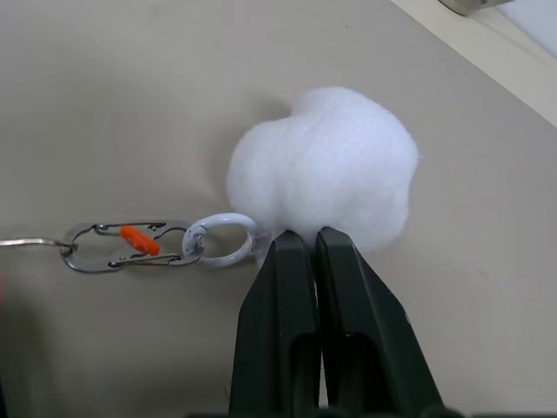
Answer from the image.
How much distance separates the camera from the spot at (394, 169)? Roughly is fine. -> 10 cm
Checking: how far is the spot at (285, 160) from the white pom-pom at pixel (327, 165)? Roughly is fine. -> 1 cm
distance from the spot at (394, 169) to the spot at (162, 235)? Roughly is fine. -> 8 cm
What's the range from the camera to the spot at (285, 160)? Roughly is fine. -> 9 cm
Tell me the distance between the spot at (358, 205) and the spot at (335, 213). Roughly is fine. -> 1 cm
The spot at (162, 235) is how far from the camera? Roughly is fine. -> 11 cm
